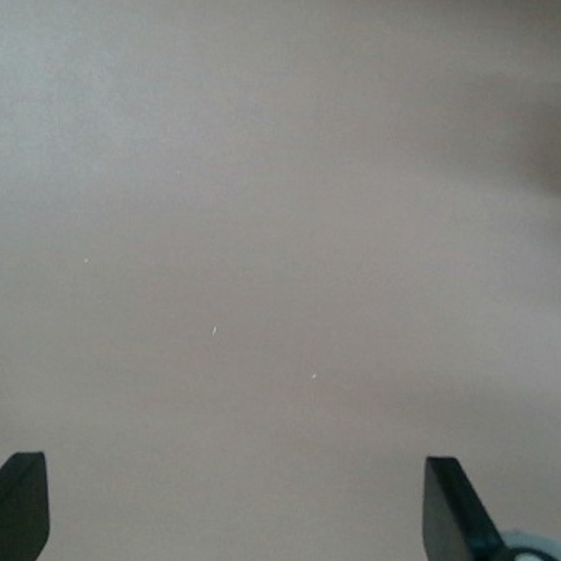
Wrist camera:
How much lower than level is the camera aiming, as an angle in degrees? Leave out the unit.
85

